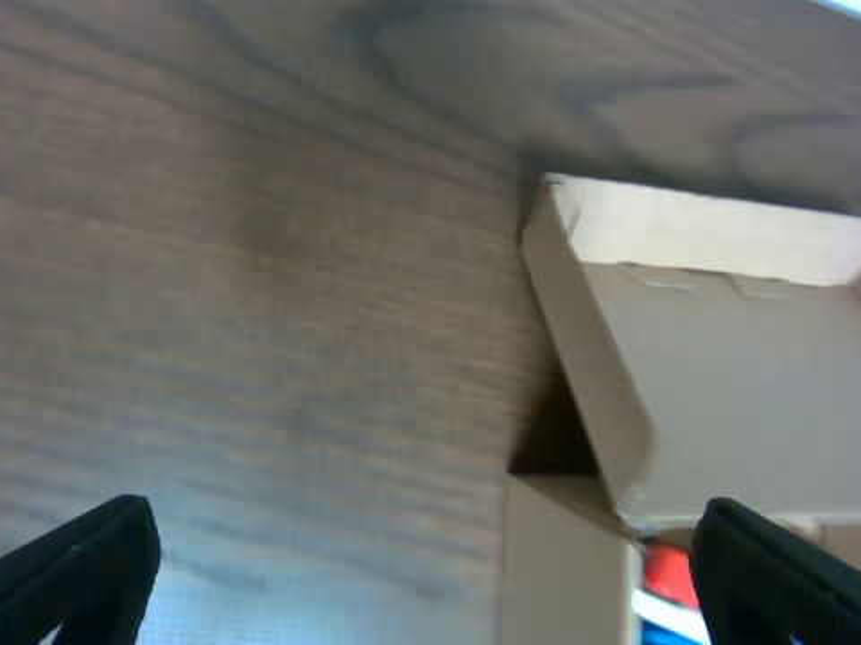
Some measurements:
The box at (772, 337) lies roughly 24.0 cm from the fingertips.
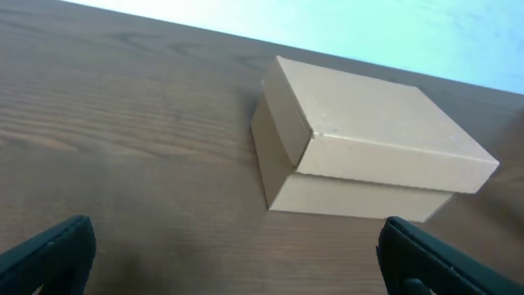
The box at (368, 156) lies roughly 20.0 cm from the fingertips.
